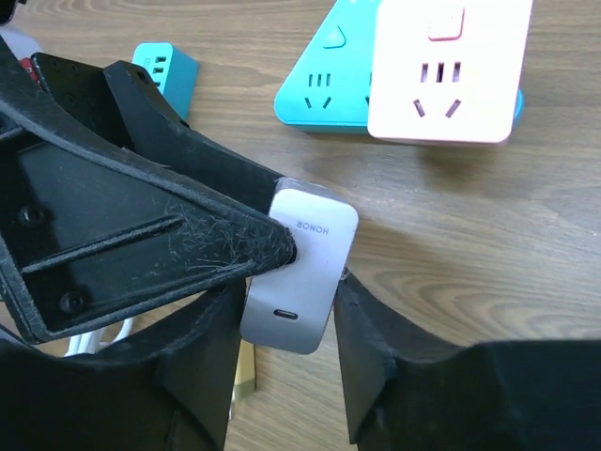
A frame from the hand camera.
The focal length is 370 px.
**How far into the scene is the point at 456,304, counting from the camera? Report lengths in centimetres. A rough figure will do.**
I'd estimate 22 cm.

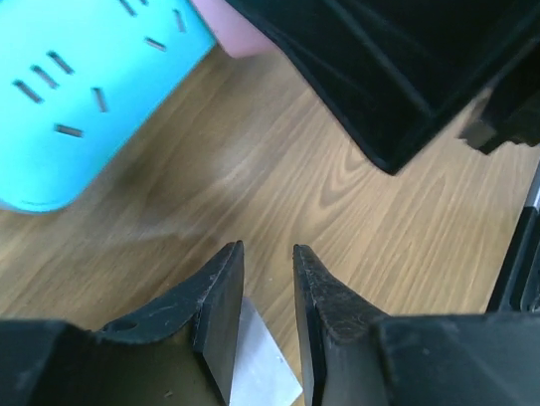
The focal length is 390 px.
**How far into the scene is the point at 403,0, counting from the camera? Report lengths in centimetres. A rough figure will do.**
I'd estimate 8 cm.

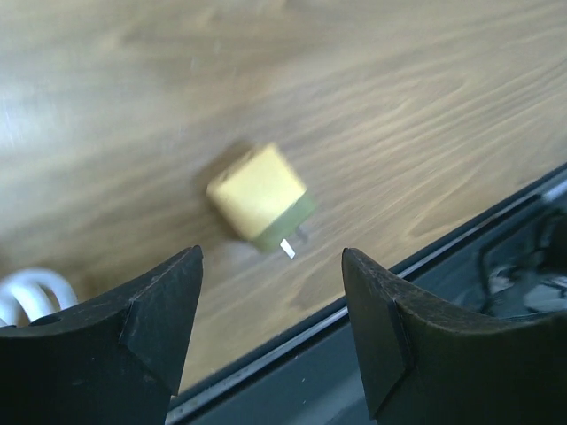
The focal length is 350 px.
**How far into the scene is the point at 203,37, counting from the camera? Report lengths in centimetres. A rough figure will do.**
I'd estimate 18 cm.

